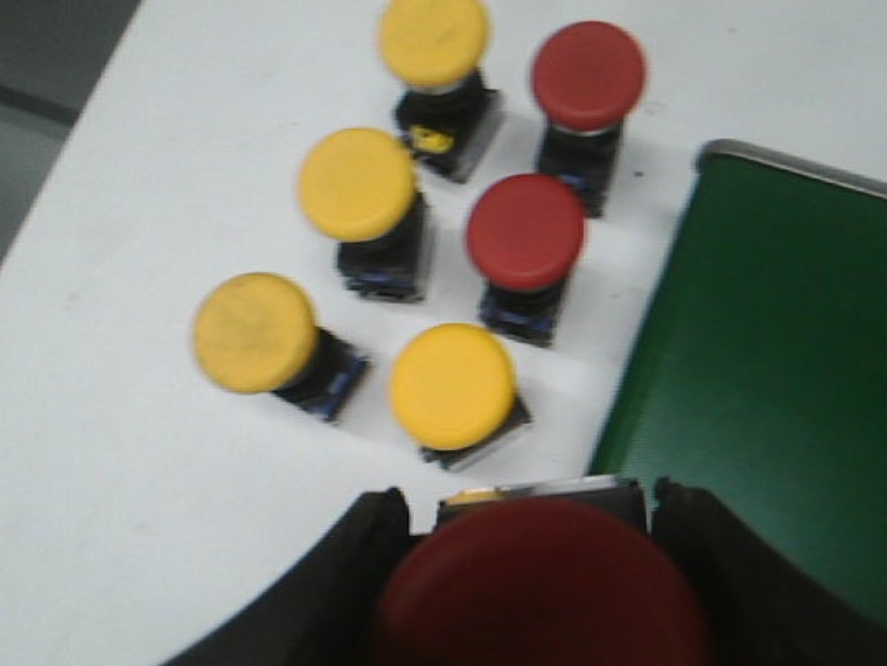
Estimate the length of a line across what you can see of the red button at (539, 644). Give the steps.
Real span ≈ 3.5 cm
Edge pixels: (368, 644), (708, 644)
Span in pixels = 708 - 368 = 340 px
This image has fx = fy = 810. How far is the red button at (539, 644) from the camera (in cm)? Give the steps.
Distance from the camera = focal length · real span / span in pixels = 810 · 3.5 / 340 = 8.3 cm
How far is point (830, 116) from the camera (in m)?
0.339
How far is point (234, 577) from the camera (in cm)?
30.8
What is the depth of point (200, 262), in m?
0.337
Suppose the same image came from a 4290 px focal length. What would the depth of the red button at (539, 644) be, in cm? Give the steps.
Distance from the camera = focal length · real span / span in pixels = 4290 · 3.5 / 340 = 44.2 cm
